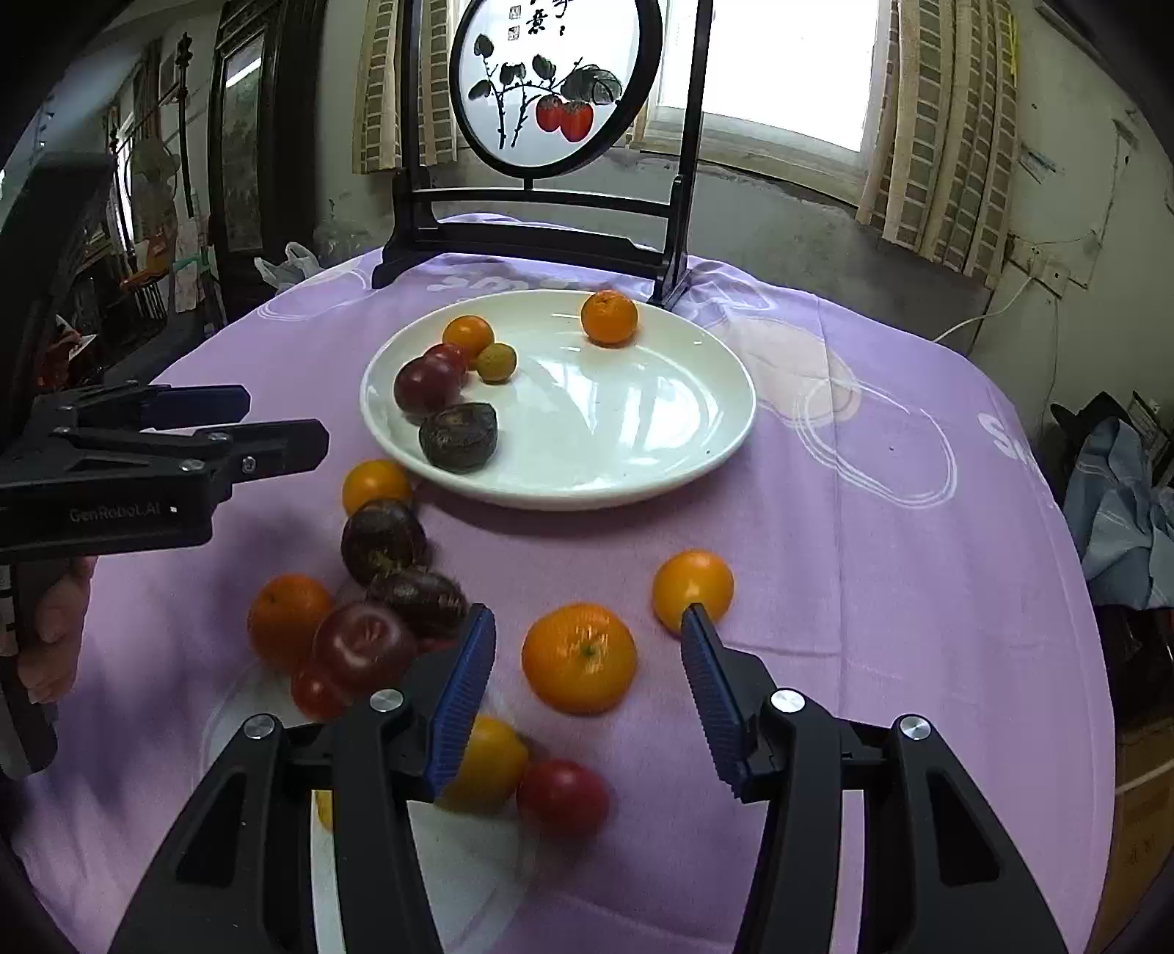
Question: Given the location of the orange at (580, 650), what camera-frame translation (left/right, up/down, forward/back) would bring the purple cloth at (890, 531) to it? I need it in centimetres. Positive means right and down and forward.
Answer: [-18.7, 3.3, -8.0]

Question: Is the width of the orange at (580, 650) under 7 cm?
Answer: yes

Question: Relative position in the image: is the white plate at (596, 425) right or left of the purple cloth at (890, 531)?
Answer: left

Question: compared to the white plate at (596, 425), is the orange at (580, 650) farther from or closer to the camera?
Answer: closer

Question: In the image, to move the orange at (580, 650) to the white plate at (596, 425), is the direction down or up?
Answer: up

